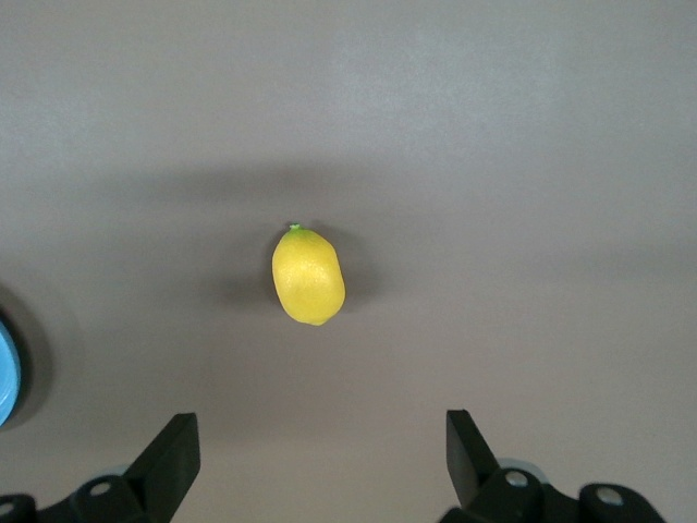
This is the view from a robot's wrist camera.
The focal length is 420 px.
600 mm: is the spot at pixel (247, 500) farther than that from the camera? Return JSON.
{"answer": false}
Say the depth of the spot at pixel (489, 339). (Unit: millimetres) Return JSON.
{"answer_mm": 431}
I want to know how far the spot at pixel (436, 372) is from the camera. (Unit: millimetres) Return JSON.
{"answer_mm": 441}
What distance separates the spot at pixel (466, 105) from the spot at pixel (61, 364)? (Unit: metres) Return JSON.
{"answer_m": 0.479}
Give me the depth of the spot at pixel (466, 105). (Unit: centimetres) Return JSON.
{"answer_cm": 36.7}
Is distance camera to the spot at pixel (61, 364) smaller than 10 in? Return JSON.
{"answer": false}
